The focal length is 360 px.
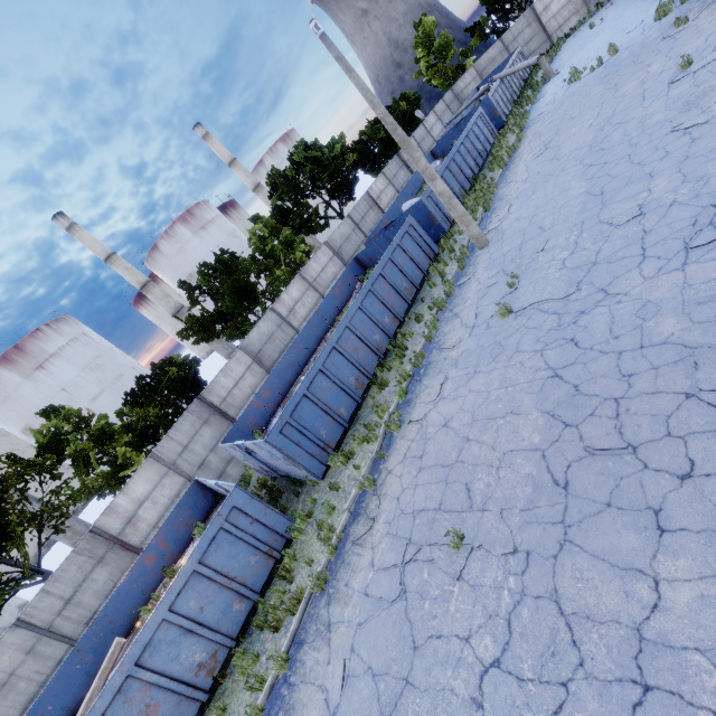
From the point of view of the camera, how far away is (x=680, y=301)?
6164 mm

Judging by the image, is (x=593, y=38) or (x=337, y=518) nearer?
(x=337, y=518)

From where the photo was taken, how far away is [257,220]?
80.6 ft

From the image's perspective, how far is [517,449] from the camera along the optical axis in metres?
6.57

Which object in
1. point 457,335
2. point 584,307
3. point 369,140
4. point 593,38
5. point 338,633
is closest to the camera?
point 338,633

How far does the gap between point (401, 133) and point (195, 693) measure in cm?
1602

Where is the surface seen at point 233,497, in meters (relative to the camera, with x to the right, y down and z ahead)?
(-3.14, 3.51, 9.02)

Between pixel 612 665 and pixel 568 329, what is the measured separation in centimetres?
571

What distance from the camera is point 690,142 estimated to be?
8828 mm

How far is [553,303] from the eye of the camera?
8555mm

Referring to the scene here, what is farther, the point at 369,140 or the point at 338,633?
the point at 369,140

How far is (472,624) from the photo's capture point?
515cm

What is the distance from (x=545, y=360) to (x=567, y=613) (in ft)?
15.0

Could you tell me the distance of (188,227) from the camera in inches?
1875

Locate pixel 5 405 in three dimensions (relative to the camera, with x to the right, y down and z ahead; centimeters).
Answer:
(-3435, 463, 3484)

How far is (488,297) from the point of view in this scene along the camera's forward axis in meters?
11.0

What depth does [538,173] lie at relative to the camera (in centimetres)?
1457

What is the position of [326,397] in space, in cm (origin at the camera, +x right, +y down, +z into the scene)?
(-101, 126, 1132)

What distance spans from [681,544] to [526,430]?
277 cm

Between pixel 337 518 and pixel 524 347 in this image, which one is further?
pixel 337 518

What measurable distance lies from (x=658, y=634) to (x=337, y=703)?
4887 millimetres

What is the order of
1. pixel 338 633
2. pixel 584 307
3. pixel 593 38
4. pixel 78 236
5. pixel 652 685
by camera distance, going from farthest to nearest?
pixel 78 236 > pixel 593 38 > pixel 584 307 > pixel 338 633 > pixel 652 685

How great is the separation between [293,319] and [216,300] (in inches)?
272
